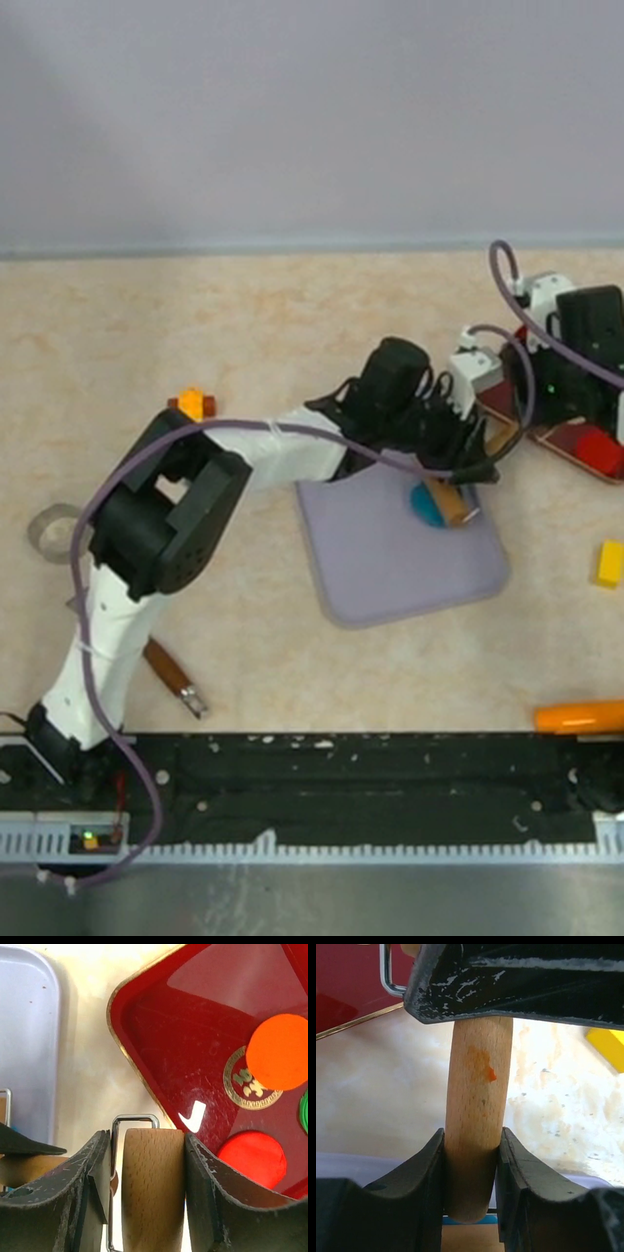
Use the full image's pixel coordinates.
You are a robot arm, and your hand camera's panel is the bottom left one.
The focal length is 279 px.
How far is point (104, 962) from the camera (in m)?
0.222
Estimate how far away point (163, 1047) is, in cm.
23.1
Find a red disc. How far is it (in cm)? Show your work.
Location: (252, 1157)
Edge pixels: (231, 1138), (285, 1174)
Apparent size = √((285 - 231)² + (1174 - 1138)²) = 65 px
Real size ≈ 5.8 cm
Depth = focal length · real size / apparent size = 279 · 5.8 / 65 = 24.9 cm
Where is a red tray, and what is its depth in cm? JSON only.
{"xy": [172, 1059], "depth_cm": 23.3}
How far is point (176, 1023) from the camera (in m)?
0.229
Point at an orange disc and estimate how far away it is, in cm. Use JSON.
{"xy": [282, 1050], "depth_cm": 23.0}
